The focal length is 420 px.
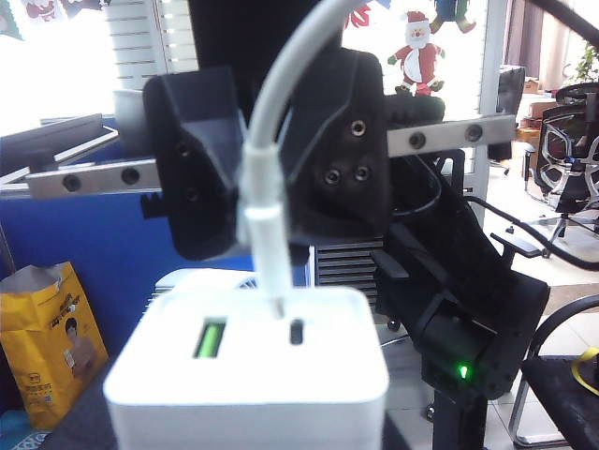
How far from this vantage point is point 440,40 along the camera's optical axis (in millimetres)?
1858

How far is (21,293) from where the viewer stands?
71.6 centimetres

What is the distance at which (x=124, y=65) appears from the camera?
75.52 inches

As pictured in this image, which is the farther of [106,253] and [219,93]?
[106,253]

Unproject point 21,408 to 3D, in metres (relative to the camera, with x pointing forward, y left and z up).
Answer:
(0.843, 0.570, -0.362)

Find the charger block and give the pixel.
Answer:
(248,370)

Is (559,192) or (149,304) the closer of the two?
(149,304)

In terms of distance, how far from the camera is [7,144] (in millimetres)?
1048

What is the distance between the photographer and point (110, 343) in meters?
0.920

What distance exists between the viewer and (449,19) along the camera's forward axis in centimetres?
182.4

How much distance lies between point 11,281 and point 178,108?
2.734 feet

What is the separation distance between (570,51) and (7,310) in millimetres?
3474

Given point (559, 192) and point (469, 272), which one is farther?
point (559, 192)

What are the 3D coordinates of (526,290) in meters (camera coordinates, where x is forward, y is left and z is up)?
(0.373, -0.191, -0.056)

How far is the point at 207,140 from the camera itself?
0.124m

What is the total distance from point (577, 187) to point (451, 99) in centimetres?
106.9

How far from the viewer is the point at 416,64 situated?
6.202ft

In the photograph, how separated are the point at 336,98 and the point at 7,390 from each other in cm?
98.4
